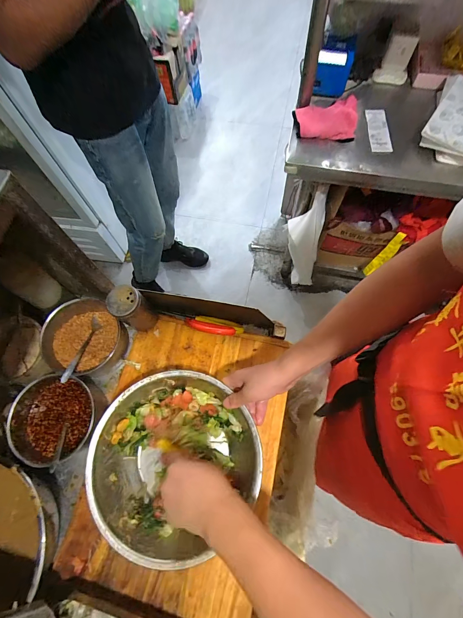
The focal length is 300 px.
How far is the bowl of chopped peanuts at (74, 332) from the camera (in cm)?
60.4
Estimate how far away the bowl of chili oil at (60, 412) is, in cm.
55.1
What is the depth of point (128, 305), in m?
0.567
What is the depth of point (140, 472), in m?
0.464
